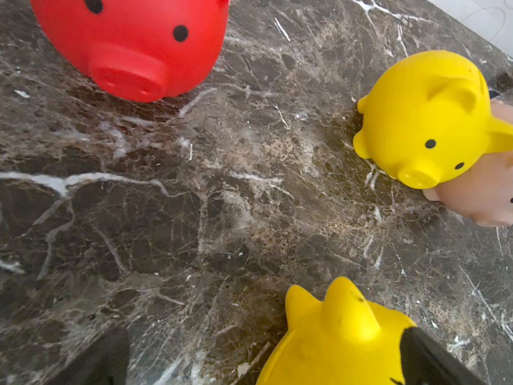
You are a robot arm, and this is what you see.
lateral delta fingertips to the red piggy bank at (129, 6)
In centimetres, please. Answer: Left by 5.8 cm.
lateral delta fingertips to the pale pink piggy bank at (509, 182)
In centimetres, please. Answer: Right by 22.7 cm.
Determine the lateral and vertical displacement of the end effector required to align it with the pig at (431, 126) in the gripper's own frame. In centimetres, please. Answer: Right by 13.3 cm, then up by 3.3 cm.
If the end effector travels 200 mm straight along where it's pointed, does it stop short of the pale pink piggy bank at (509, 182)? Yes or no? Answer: No.
